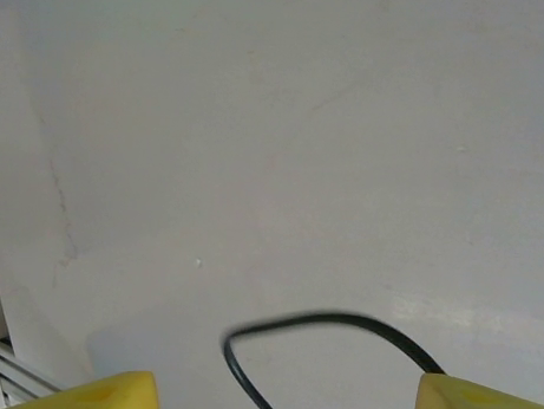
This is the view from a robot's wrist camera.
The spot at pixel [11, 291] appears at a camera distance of 20 inches.
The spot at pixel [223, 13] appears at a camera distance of 9 inches.
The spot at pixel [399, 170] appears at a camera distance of 8 inches.
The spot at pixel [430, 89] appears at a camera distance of 7 inches.
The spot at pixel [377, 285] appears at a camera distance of 8 inches.
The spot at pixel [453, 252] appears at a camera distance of 7 inches.
